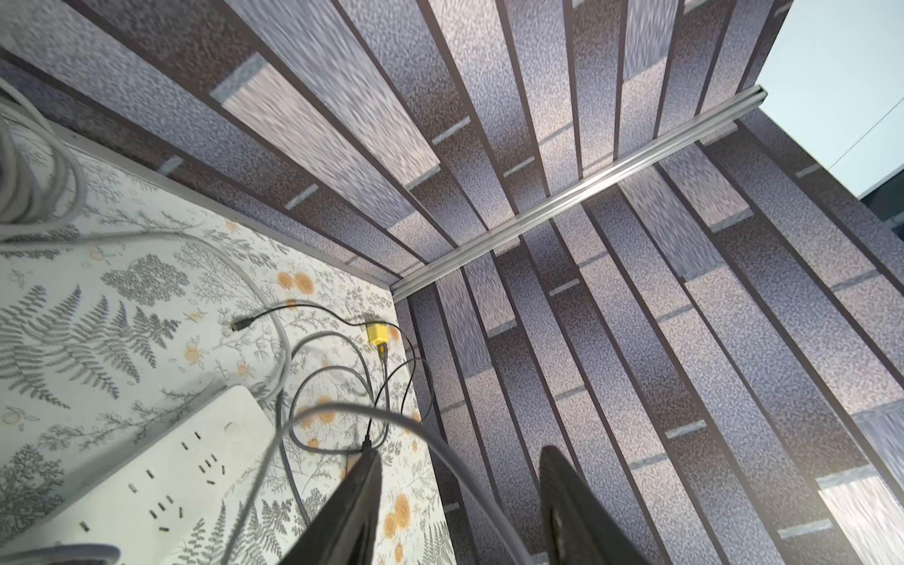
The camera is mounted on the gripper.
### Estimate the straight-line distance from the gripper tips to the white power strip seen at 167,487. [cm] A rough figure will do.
31

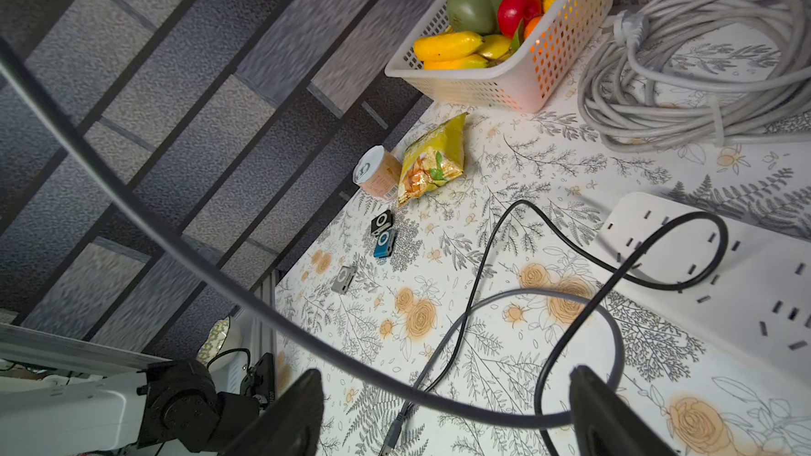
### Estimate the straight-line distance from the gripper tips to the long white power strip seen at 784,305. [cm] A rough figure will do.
21

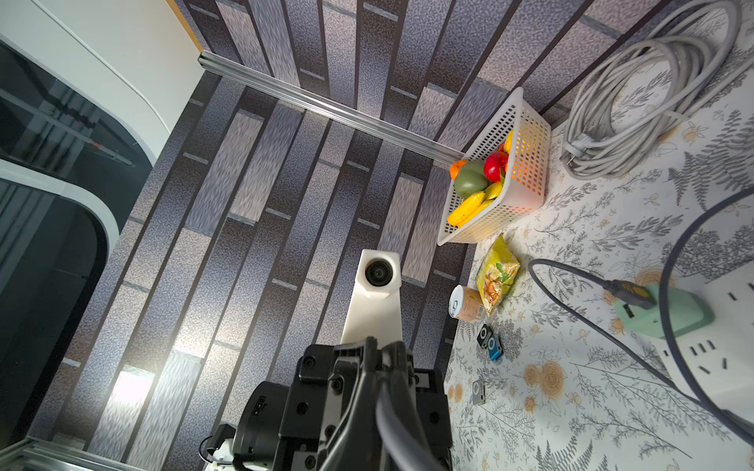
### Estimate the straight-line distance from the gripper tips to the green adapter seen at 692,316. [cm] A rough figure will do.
28

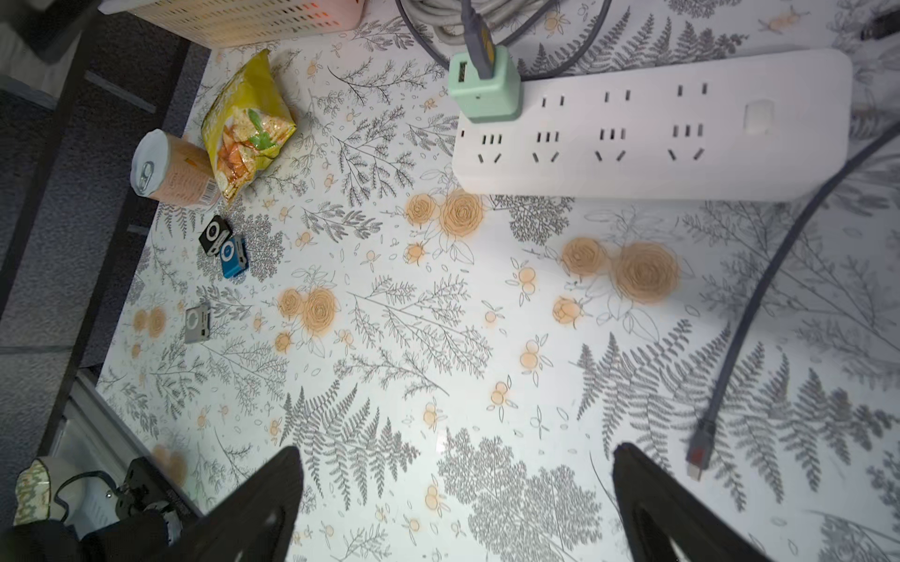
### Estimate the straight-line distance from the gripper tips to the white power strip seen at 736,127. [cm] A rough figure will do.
23

